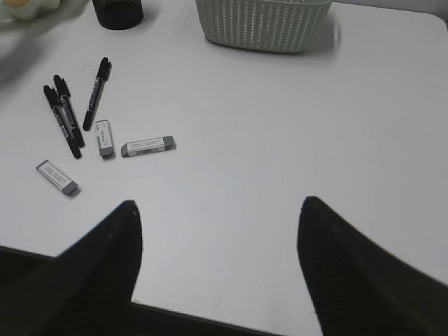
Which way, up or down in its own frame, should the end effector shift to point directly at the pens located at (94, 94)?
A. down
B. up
A. down

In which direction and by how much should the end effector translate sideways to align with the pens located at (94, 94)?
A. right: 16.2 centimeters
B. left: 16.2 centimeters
B. left: 16.2 centimeters

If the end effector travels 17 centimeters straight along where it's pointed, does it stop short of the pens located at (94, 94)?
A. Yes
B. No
A. Yes

